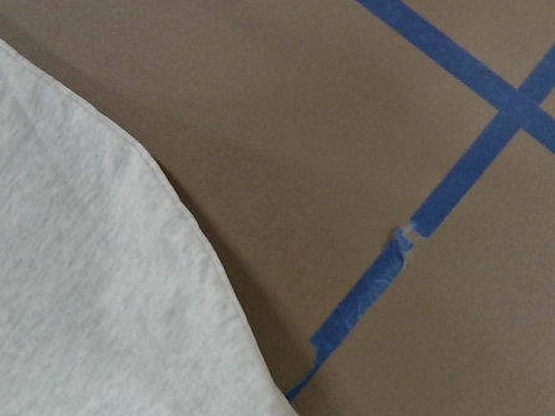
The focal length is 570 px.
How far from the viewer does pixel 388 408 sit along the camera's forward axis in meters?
0.23

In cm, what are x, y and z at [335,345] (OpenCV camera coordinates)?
(2.3, 5.4, 22.5)

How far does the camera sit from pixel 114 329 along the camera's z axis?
0.23m

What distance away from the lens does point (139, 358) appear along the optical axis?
0.741 feet

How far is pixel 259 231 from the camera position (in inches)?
8.80

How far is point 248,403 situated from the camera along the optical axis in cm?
19.9

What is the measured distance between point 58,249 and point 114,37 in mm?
89

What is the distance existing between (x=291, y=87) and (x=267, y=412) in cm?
11.9

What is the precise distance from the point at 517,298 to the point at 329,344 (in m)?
0.07

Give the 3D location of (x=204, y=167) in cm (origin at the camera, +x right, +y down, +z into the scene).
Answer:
(-2.9, -1.6, 22.3)

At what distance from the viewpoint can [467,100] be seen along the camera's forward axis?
218mm

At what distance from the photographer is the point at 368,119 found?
220mm

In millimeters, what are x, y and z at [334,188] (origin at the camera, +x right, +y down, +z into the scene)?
(22, -8, 222)

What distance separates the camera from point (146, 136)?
8.80 inches

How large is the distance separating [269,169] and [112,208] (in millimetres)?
65

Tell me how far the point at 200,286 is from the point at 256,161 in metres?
0.05

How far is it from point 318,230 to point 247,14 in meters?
0.09

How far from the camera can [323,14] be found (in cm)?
21.8
